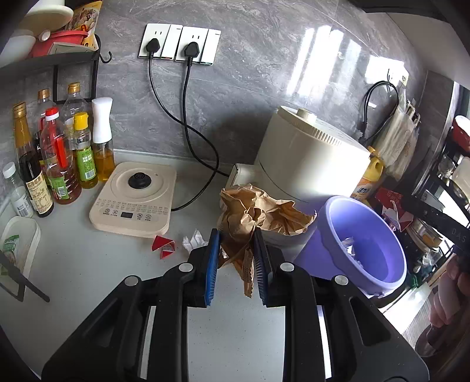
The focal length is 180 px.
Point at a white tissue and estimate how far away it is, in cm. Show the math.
Pixel: (192, 239)
Opposite edges: (184, 249), (202, 236)
Apparent span = sqrt((202 - 184)^2 + (249 - 236)^2) = 22 px
Physical span: about 4.0 cm
Distance = focal length * physical span / apparent span = 180 * 4.0 / 22 = 32.7 cm
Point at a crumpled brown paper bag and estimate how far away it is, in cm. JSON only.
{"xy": [258, 210], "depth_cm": 12.8}
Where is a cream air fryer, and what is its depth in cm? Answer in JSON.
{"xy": [308, 159], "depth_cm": 26.1}
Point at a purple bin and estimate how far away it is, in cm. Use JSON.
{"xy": [364, 244], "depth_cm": 29.2}
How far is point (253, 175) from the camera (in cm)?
34.9
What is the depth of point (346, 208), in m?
0.295
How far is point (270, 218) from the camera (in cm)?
14.1
